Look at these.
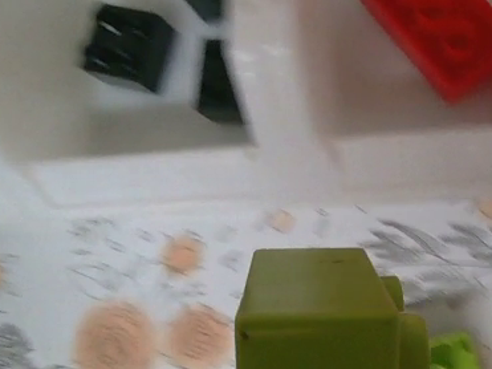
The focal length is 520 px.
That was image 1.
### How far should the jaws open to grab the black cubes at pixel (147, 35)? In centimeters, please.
3.4

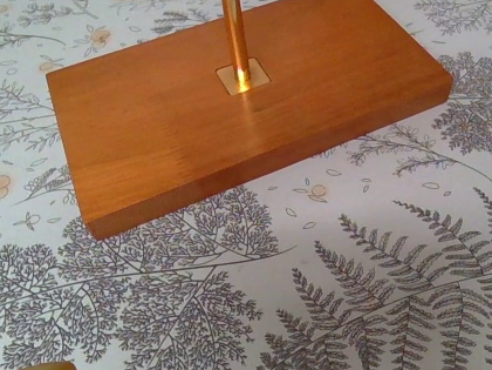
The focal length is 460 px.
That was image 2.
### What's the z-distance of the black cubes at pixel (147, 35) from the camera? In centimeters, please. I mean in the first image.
22.4

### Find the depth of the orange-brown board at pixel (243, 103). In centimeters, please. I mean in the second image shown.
25.4

